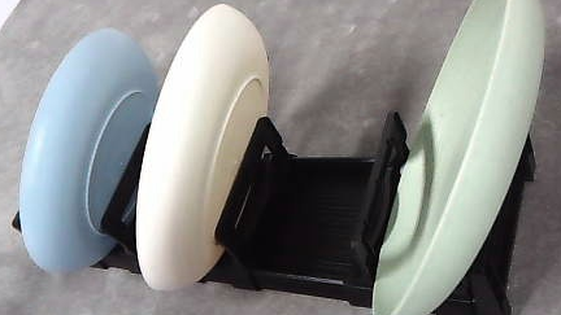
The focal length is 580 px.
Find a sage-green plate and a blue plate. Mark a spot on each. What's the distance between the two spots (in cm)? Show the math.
Sage-green plate: pixel (490, 71), depth ~ 23.0 cm
Blue plate: pixel (95, 108), depth ~ 40.4 cm
Gap across the image ~ 20.0 cm
Depth gap = 40.4 - 23.0 = 17.4 cm
Distance = sqrt(gap across the image**2 + depth gap**2) = sqrt(20.0**2 + 17.4**2) = 26.5 cm
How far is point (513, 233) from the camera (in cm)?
37.0
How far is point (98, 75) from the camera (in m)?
0.404
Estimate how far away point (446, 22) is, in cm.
49.5
